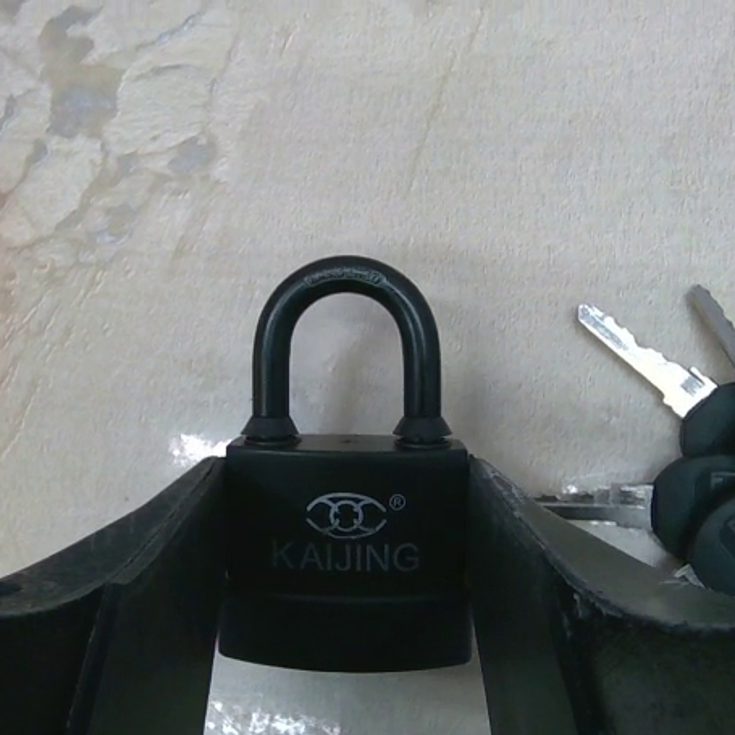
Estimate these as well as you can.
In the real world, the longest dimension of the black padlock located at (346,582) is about 8.6 centimetres.
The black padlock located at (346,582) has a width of 5.1 centimetres.
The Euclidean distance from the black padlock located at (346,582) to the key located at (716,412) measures 9.3 centimetres.
